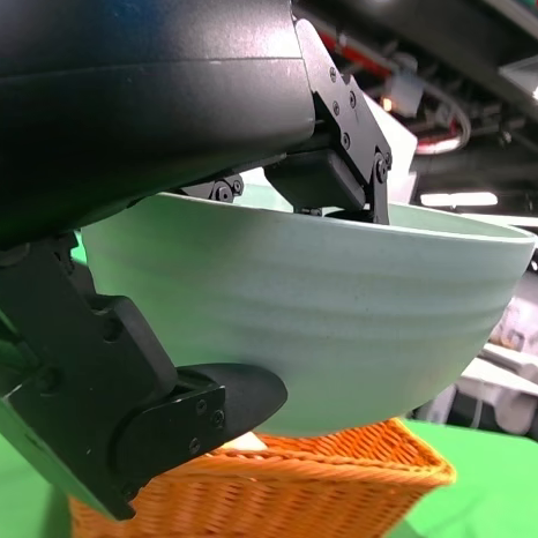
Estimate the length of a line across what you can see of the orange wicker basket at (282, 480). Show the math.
Physical size ≈ 26.1 cm
Edges: (72, 518), (453, 469)
Apparent size = √((453 − 72)² + (518 − 469)²) = 384 px
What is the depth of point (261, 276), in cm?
10.2
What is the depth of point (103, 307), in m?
0.07
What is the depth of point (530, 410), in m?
1.63
